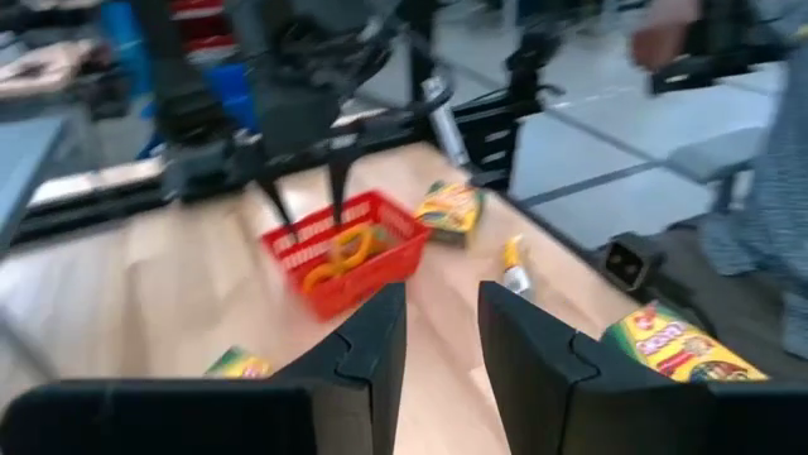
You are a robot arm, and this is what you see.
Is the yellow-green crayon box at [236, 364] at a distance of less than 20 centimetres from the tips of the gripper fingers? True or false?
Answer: False.
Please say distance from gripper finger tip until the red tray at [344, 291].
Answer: 29.8 centimetres.
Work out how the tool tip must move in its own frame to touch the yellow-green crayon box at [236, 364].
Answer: Left: 15.2 centimetres, down: 16.4 centimetres and forward: 18.3 centimetres.
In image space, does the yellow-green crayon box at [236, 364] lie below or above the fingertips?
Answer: Below.
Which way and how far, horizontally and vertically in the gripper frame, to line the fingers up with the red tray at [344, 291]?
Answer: Left: 7.2 centimetres and down: 13.4 centimetres.
